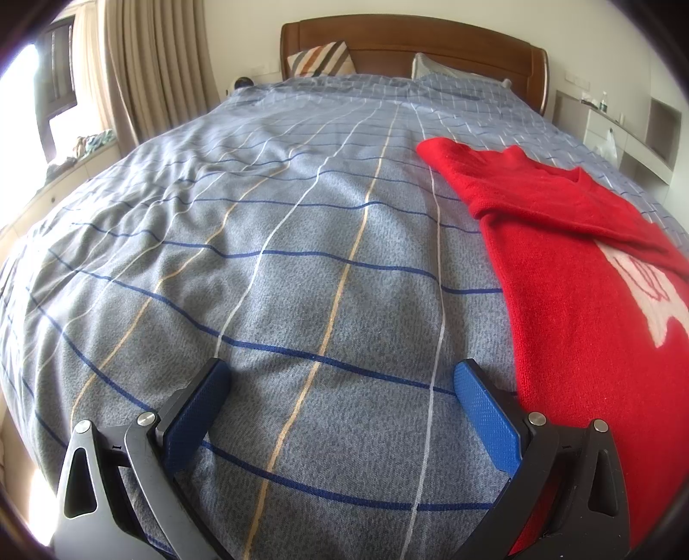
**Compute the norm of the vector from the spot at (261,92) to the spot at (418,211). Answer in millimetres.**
1051 mm

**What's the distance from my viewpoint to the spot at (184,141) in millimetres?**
384 mm

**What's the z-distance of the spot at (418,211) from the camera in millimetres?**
157 mm

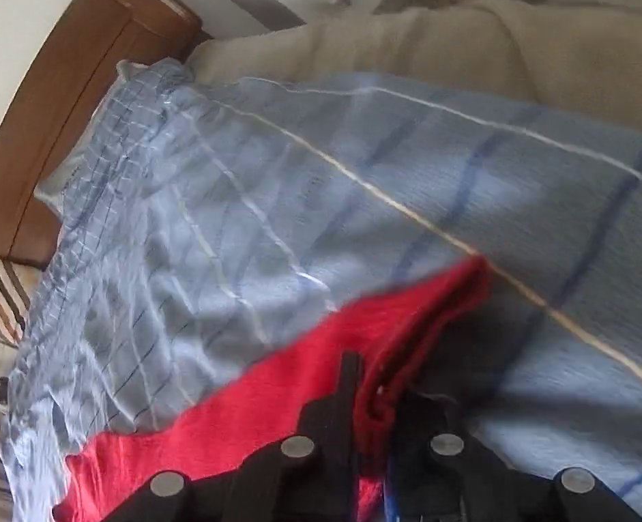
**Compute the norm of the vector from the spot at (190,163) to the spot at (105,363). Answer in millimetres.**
253 mm

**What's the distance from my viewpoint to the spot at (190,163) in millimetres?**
424 mm

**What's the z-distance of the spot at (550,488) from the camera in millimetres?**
62 mm

